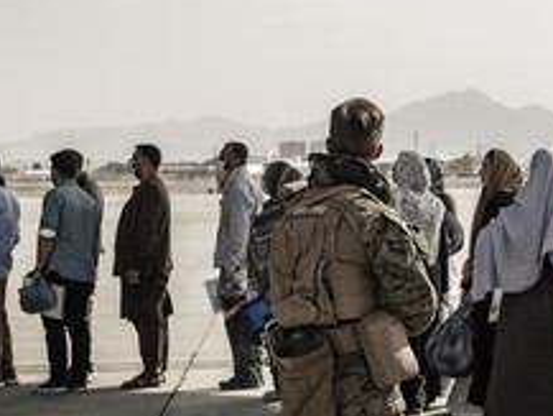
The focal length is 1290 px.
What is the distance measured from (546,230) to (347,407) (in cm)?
316

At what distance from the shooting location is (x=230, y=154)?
10.7 metres

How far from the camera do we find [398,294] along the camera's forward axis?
478cm

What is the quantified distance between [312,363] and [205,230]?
31485mm

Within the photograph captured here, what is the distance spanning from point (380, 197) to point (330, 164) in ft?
0.95

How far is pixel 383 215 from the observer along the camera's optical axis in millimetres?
4800

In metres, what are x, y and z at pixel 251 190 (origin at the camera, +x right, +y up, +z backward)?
(-0.21, 0.15, -10.80)

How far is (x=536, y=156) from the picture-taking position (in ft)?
24.6

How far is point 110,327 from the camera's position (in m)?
15.9

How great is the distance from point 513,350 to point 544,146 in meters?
1.35

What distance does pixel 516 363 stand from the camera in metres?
7.68

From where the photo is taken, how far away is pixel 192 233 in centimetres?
3508

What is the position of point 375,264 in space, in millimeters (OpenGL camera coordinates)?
(369, -208, -4768)

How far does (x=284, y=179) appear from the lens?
8.45 metres

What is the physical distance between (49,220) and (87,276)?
0.56 m

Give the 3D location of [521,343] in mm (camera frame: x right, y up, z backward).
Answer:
(1475, -816, -7682)

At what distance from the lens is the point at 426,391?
10.0 meters

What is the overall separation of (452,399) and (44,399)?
3.42 meters
